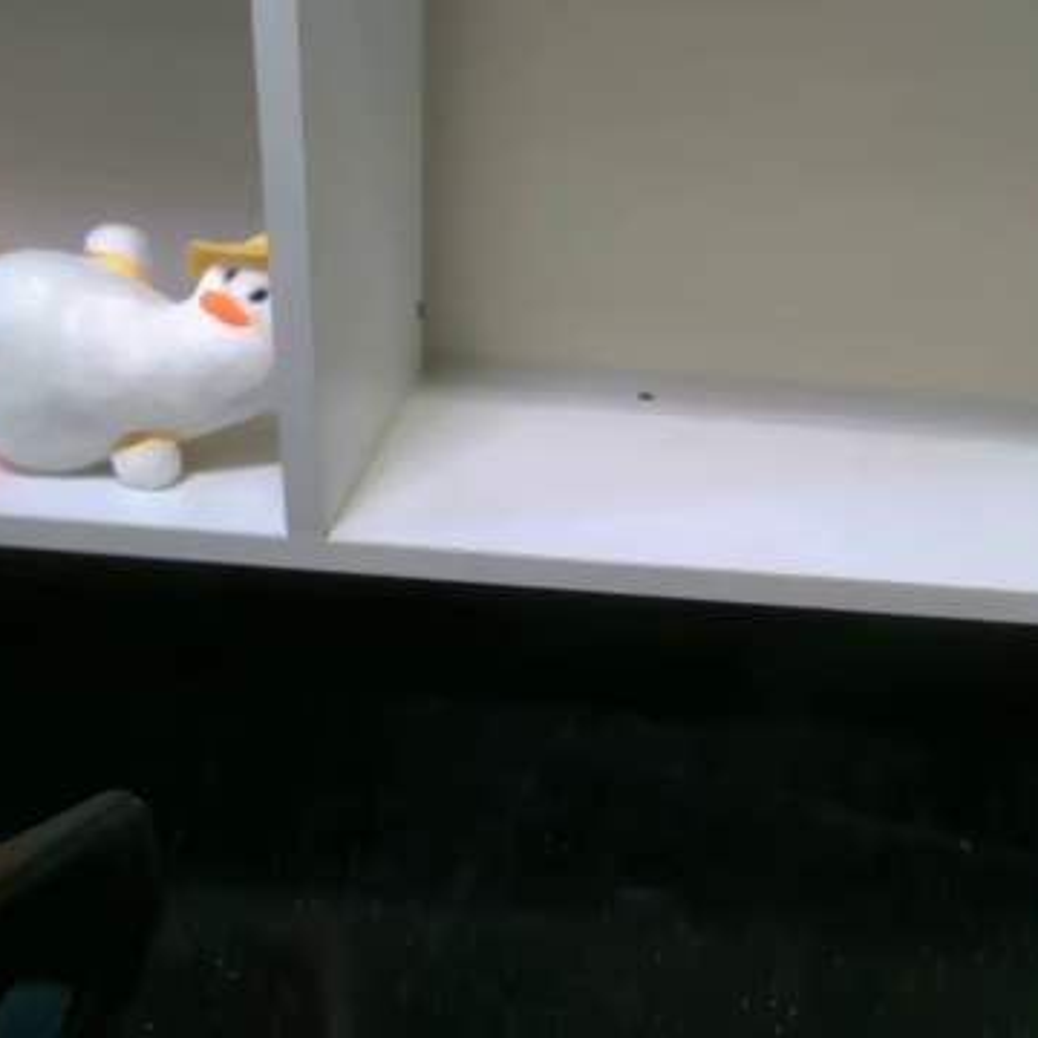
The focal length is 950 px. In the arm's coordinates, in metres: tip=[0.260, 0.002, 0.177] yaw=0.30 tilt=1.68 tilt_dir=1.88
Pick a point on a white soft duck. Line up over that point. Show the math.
White soft duck: pixel (99, 370)
Spot straight below the gripper: below the picture
Offset right in the picture ≈ -0.207 m
Offset up in the picture ≈ 0.248 m
Picture right, in the arm's axes = (cos(yaw), sin(yaw)) = (cos(0.30), sin(0.30)) = (0.955, 0.296)
Picture up, in the arm's axes = (-sin(yaw), cos(yaw)) = (-0.296, 0.955)
Move = offset right × picture right + offset up × picture up = -0.207 × (0.955, 0.296) + 0.248 × (-0.296, 0.955) = (-0.271, 0.176) m
New position = tip + move = (0.260, 0.002) + (-0.271, 0.176) = (-0.011, 0.178) m
Length of the move = √((-0.271)² + 0.176²) = 0.323 m
Lined up already (within 0.02 m)? 0.323 ≥ 0.02, so no
